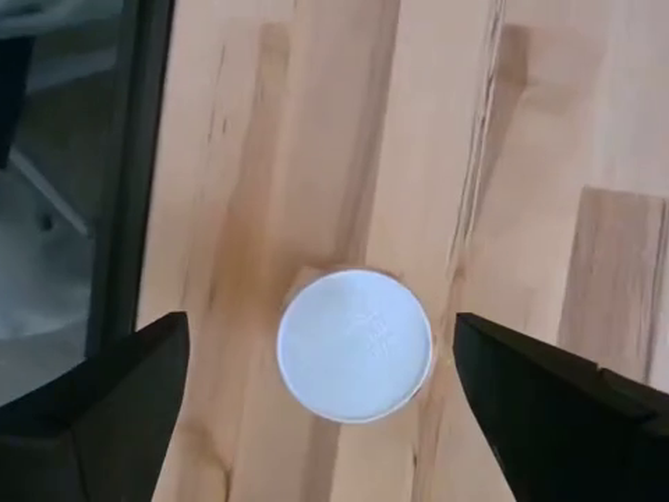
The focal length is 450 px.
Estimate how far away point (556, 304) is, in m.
0.193
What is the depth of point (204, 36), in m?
0.191
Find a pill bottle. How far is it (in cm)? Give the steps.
Location: (357, 346)
Edge pixels: (276, 346), (431, 346)
Apparent size = 431 − 276 = 155 px
Real size ≈ 4.5 cm
Depth = focal length × real size / apparent size = 450 × 4.5 / 155 = 13.1 cm
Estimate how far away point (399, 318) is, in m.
0.131
